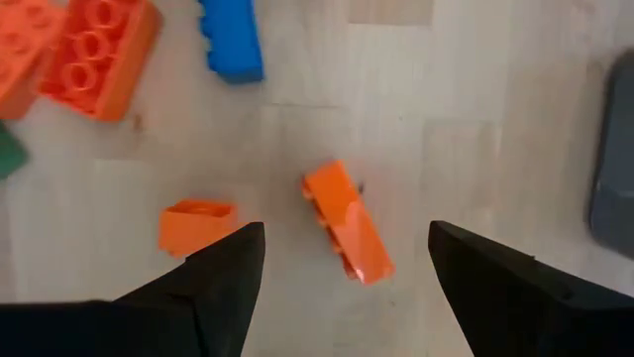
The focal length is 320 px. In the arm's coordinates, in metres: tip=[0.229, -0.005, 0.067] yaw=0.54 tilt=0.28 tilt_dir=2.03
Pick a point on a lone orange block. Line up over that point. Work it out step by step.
Lone orange block: pixel (346, 223)
Spot straight below the gripper: (338, 211)
Offset right in the image ≈ 0.003 m
Offset up in the image ≈ -0.007 m
Image right, in the arm's axes = (cos(yaw), sin(yaw)) = (cos(0.54), sin(0.54)) = (0.858, 0.514)
Image up, in the arm's axes = (-sin(yaw), cos(yaw)) = (-0.514, 0.858)
Move = offset right × image right + offset up × image up = 0.003 × (0.858, 0.514) + (-0.007) × (-0.514, 0.858) = (0.006, -0.004) m
New position = tip + move = (0.229, -0.005) + (0.006, -0.004) = (0.235, -0.009) m
Length of the move = √(0.006² + (-0.004)²) = 0.007 m
Lined up to begin with (within 0.02 m)? 0.007 < 0.02, so yes
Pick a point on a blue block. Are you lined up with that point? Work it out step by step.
Blue block: pixel (230, 40)
Spot straight below the gripper: (338, 211)
Offset right in the image ≈ -0.050 m
Offset up in the image ≈ 0.078 m
Image right, in the arm's axes = (cos(yaw), sin(yaw)) = (cos(0.54), sin(0.54)) = (0.858, 0.514)
Image up, in the arm's axes = (-sin(yaw), cos(yaw)) = (-0.514, 0.858)
Move = offset right × image right + offset up × image up = -0.050 × (0.858, 0.514) + 0.078 × (-0.514, 0.858) = (-0.083, 0.041) m
New position = tip + move = (0.229, -0.005) + (-0.083, 0.041) = (0.146, 0.036) m
Length of the move = √((-0.083)² + 0.041²) = 0.093 m
Lined up (within 0.02 m)? 0.093 ≥ 0.02, so no
